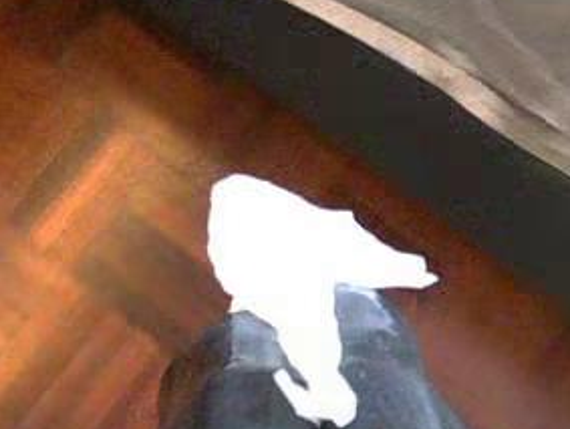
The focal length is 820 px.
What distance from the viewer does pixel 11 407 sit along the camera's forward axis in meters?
0.676

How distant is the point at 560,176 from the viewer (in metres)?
0.451

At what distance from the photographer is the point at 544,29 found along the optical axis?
37.4 centimetres

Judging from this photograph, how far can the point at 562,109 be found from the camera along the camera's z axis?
0.406 m

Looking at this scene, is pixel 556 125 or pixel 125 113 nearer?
pixel 556 125

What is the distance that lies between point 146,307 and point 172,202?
9.4 cm

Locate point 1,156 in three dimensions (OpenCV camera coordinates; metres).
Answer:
(-0.253, -0.051, 0.719)

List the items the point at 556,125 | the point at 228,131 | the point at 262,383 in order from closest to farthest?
the point at 262,383 < the point at 556,125 < the point at 228,131

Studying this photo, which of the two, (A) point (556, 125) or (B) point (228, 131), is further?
(B) point (228, 131)

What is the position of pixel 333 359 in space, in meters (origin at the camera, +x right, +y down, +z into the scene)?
(0.004, 0.013, 0.072)

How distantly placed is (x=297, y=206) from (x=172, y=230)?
0.618m

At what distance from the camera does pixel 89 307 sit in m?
0.693

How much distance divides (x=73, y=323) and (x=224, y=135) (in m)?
0.211

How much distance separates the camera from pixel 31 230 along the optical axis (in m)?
0.706

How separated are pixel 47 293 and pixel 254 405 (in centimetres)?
66.5

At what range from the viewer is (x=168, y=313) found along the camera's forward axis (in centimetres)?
69.4

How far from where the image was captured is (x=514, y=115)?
43.3cm

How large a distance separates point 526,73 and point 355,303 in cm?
34.8

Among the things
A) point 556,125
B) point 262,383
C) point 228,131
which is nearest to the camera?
point 262,383

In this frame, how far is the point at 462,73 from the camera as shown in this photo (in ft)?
1.428

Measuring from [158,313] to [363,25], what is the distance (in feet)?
1.107

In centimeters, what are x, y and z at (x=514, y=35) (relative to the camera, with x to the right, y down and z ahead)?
(10.6, -8.2, 38.9)
